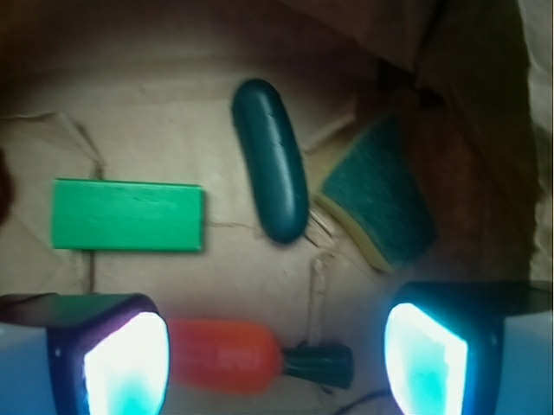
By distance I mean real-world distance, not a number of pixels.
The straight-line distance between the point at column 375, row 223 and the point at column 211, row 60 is 11.0 centimeters.
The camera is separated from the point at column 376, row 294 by 13.8 centimeters.
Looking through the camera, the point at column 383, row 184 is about 11.5 centimeters away.
